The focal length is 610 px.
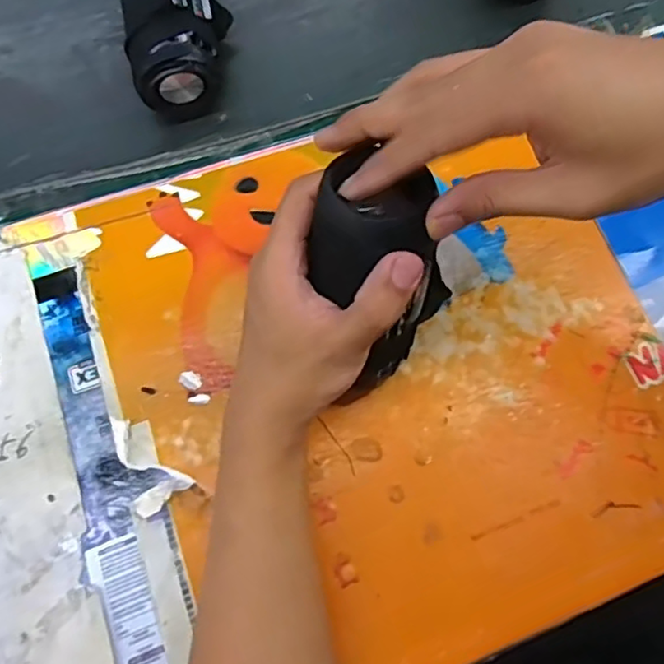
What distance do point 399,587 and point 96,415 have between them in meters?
0.22

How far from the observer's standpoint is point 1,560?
399 mm

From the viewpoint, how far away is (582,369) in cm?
42.9

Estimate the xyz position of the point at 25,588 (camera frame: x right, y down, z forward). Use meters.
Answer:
(-0.181, 0.150, 0.395)

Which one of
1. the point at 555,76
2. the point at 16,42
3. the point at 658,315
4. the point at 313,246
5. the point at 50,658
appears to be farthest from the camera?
the point at 16,42

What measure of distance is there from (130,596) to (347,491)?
0.469 feet

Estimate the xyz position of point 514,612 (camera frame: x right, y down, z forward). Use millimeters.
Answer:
(116, 174, 401)

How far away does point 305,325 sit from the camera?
31.9 centimetres

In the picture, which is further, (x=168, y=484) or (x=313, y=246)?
(x=168, y=484)

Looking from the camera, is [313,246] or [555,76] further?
[313,246]

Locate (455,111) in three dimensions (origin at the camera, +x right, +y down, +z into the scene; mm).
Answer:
(50, -90, 240)

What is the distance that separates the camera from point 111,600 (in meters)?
0.40

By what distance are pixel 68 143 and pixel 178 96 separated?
98 mm

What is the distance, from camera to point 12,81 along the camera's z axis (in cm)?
50.1

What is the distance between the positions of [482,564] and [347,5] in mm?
457

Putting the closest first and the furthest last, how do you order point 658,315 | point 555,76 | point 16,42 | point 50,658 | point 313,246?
point 555,76
point 313,246
point 50,658
point 658,315
point 16,42

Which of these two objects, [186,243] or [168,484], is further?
[186,243]

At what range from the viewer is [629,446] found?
0.42 metres

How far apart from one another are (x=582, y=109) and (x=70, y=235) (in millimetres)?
364

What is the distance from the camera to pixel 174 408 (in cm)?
42.2

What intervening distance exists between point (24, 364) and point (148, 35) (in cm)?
25.1

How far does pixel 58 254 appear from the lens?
1.462 feet

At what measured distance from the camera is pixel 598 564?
15.85 inches
